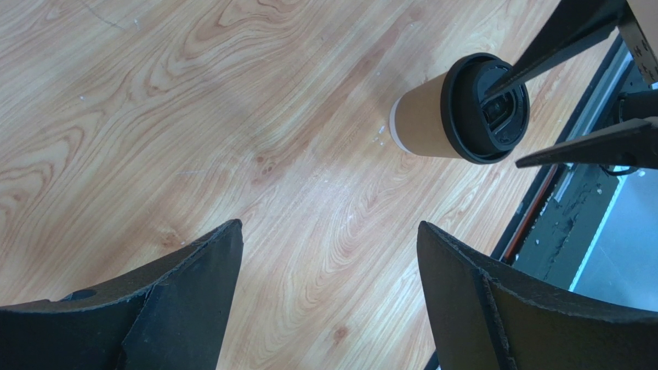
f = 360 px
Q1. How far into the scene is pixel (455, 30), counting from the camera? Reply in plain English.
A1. The depth is 394 mm.

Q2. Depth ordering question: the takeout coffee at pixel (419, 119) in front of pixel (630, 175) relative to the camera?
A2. yes

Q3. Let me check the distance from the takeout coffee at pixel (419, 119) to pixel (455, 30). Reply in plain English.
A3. Somewhere around 159 mm.

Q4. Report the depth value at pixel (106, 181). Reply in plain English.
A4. Around 247 mm.

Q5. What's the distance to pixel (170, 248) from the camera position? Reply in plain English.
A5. Close to 265 mm.

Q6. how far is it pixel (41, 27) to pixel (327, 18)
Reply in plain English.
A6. That's roughly 213 mm.

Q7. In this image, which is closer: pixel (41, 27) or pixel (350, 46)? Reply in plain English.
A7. The closer one is pixel (41, 27).

